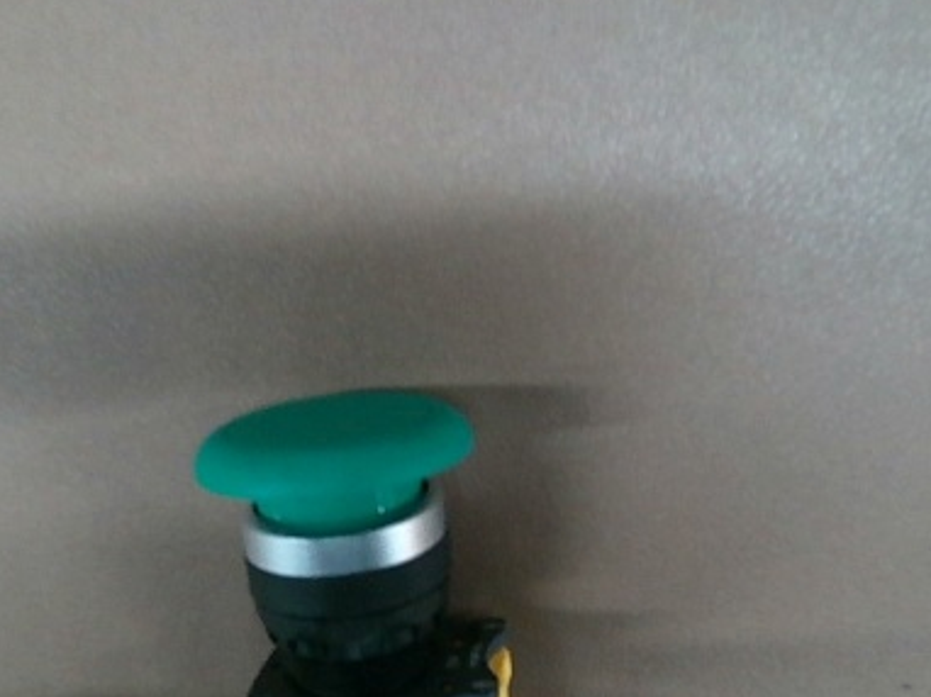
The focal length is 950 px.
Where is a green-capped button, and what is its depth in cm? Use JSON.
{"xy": [337, 464], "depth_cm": 12.1}
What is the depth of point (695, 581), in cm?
14.4
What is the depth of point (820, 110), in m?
0.13
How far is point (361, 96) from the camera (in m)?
0.14
